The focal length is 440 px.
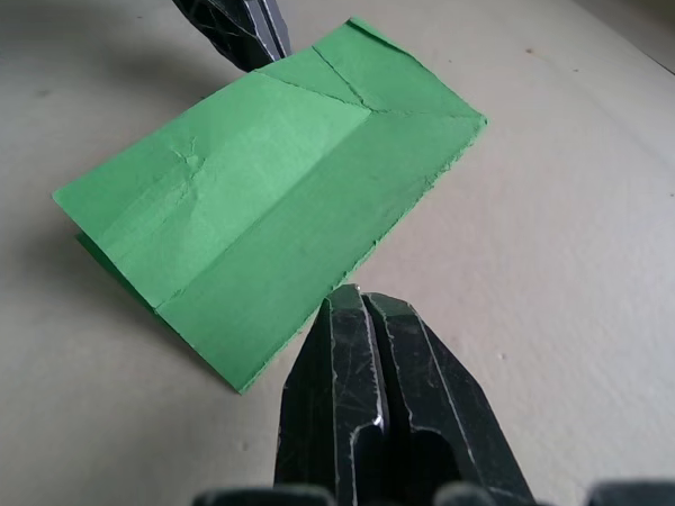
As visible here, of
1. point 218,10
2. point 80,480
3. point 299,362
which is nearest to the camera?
point 299,362

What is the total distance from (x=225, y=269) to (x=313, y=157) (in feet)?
0.17

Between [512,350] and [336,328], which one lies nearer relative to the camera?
[336,328]

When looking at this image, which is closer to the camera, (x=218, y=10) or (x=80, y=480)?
(x=80, y=480)

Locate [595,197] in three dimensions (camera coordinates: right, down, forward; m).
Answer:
(0.093, -0.020, 0.158)

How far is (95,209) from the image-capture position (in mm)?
114

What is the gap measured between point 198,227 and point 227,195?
1.4 cm

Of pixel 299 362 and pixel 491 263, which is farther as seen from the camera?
pixel 491 263

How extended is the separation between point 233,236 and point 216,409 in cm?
5.1

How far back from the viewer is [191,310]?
0.12 meters

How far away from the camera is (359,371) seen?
6.7 cm

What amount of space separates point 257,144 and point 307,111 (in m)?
0.03

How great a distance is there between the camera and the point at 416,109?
0.17 m

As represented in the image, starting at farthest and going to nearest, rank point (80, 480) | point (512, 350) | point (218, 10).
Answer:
point (218, 10) > point (512, 350) > point (80, 480)

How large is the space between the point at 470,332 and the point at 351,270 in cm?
3.9

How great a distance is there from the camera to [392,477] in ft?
0.20

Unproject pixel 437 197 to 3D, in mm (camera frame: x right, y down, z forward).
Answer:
(34, -19, 151)

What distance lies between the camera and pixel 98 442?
0.10 meters

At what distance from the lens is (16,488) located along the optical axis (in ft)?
0.31

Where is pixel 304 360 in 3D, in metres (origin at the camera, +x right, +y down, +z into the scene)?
(-0.005, 0.018, 0.073)

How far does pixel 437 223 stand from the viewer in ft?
0.47

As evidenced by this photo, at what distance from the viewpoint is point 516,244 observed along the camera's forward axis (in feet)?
0.47
